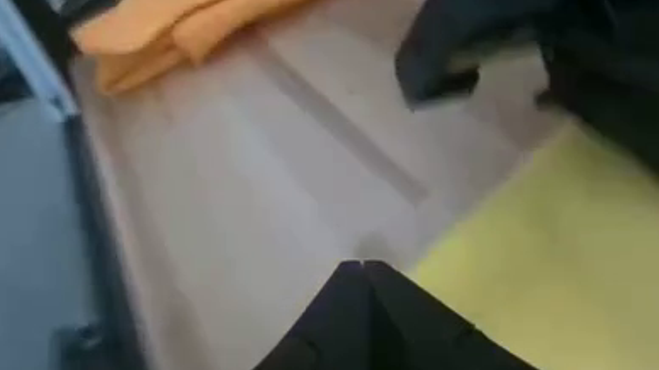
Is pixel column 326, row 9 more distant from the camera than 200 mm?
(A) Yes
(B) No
A
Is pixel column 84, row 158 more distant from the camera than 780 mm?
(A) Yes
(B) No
B
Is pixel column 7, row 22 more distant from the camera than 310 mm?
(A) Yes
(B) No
A
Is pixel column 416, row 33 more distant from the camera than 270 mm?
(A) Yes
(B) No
B
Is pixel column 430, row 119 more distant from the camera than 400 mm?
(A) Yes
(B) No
B
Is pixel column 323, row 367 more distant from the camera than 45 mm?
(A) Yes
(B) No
A
